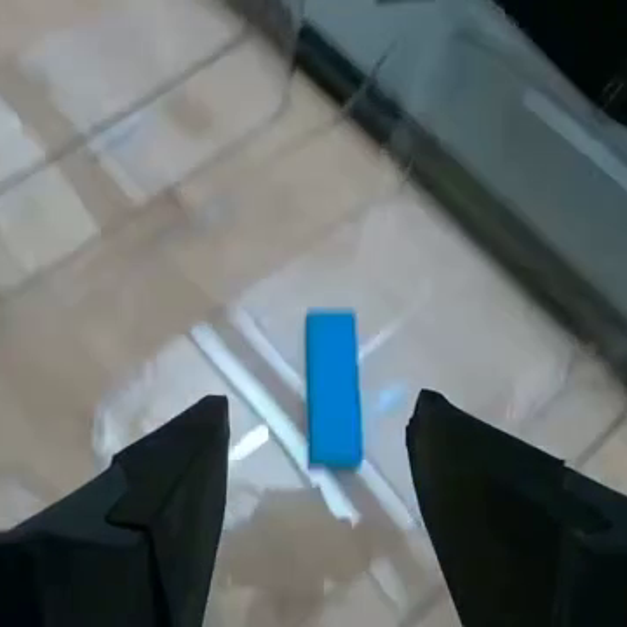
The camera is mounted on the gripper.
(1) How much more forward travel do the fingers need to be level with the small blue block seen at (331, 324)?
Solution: Estimated 16.9cm.
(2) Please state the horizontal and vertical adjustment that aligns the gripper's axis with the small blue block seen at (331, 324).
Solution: Move the gripper 2.0cm to the right and 4.8cm down.
